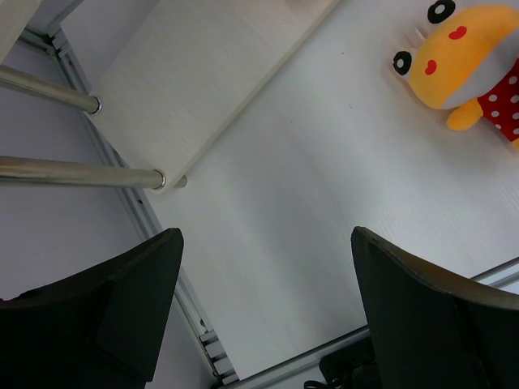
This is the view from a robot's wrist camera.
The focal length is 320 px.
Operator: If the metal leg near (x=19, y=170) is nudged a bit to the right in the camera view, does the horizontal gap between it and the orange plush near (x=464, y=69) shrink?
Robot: Yes.
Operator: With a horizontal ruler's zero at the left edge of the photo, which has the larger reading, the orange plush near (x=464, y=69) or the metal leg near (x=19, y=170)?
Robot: The orange plush.
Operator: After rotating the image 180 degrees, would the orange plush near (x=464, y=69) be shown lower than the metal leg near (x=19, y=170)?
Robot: Yes.
